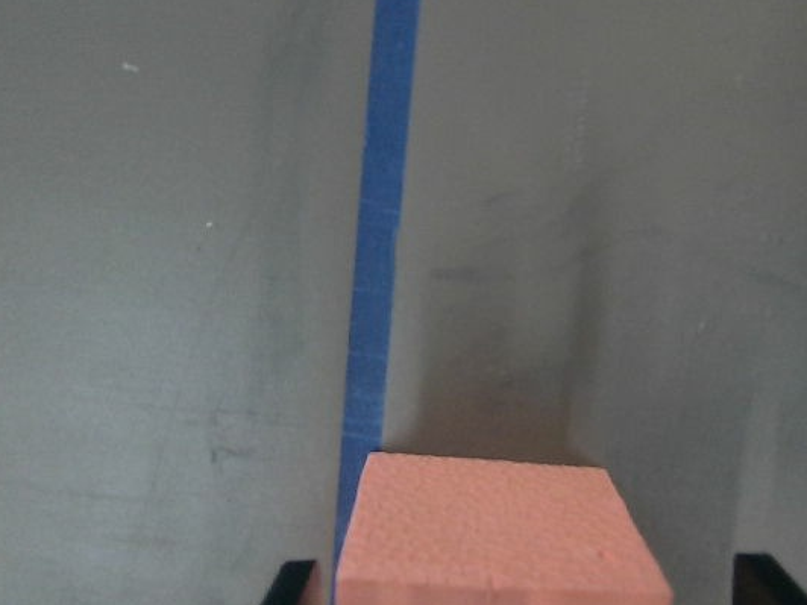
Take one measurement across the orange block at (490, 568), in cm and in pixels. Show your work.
Actual span ≈ 5.8 cm
Edges: (339, 568), (659, 568)
Span in pixels = 659 - 339 = 320 px
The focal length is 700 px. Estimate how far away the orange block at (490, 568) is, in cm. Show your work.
Distance = focal length × actual span / span in pixels = 700 × 5.8 / 320 = 12.7 cm
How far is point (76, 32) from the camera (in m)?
0.161
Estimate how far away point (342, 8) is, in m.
0.160
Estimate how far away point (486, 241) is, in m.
0.169
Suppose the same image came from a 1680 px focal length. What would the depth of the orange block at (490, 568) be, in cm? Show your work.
Distance = focal length × actual span / span in pixels = 1680 × 5.8 / 320 = 30.4 cm
